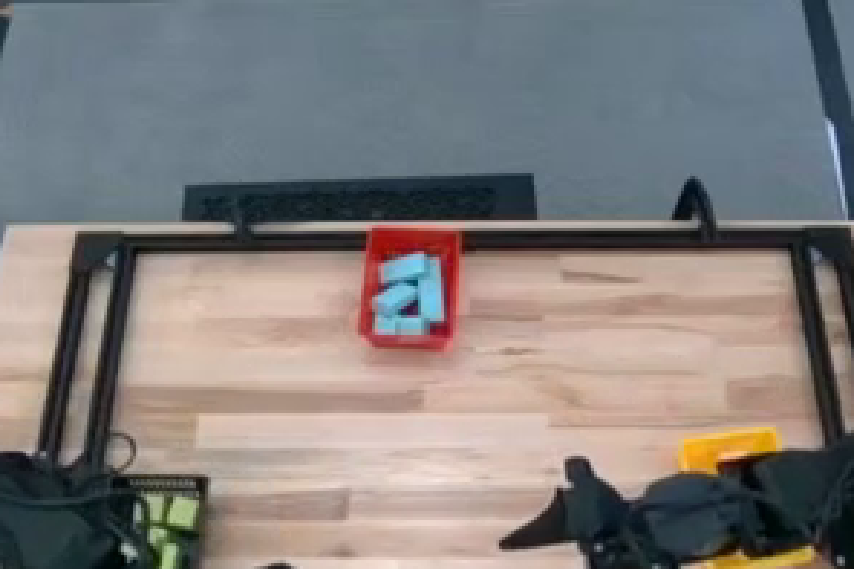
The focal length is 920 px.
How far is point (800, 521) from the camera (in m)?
0.74
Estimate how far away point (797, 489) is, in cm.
74.9
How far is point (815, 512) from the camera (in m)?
0.74
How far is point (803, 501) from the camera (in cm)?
74.5
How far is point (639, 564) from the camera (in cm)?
78.7
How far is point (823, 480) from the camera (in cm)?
74.0
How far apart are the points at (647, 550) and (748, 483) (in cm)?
10.1
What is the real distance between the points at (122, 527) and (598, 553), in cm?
38.2
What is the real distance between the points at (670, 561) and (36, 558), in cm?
50.9
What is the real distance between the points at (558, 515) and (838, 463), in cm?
24.5
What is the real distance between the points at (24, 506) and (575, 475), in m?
0.46
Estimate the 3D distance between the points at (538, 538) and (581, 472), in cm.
7.7
